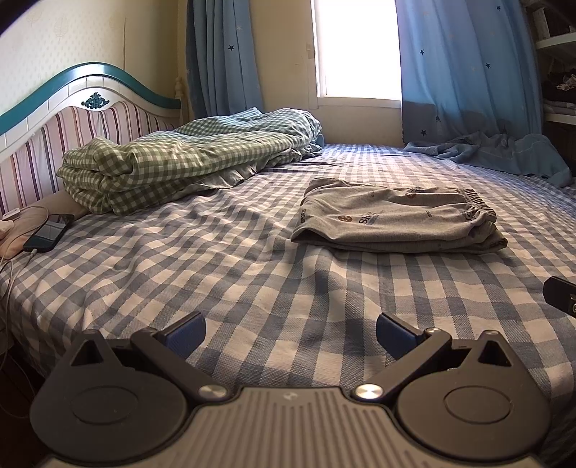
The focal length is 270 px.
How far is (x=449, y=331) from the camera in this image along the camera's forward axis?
167 millimetres

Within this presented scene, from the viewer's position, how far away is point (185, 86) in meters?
1.393

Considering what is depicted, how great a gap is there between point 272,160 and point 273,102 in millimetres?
867

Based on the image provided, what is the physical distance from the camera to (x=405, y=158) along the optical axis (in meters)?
1.001

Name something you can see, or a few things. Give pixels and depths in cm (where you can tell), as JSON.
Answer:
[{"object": "striped headboard", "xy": [71, 126]}, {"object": "folded green checked quilt", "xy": [187, 158], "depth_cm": 52.6}, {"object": "phone", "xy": [49, 232]}, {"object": "blue checked bedsheet", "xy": [252, 274], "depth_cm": 26.3}, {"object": "blue curtain", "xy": [497, 151], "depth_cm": 103.4}, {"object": "grey printed pants", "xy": [395, 223], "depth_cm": 30.4}]

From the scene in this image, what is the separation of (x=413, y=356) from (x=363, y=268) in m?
0.183

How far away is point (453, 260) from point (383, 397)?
25.2 centimetres

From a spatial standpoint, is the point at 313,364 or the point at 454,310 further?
the point at 454,310

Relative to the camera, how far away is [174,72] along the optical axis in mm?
1344

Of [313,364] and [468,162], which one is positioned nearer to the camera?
[313,364]

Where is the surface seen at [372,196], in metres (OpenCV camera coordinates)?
(0.119, -0.078, 0.377)

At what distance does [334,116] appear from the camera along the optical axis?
4.560 ft

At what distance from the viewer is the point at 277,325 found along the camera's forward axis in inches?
7.46

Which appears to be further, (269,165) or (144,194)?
(269,165)

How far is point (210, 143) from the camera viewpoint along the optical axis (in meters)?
0.654

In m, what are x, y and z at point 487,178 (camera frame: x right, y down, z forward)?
(0.670, -0.243, 0.709)

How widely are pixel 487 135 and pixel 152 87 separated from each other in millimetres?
1982

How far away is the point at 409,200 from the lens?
0.363 meters
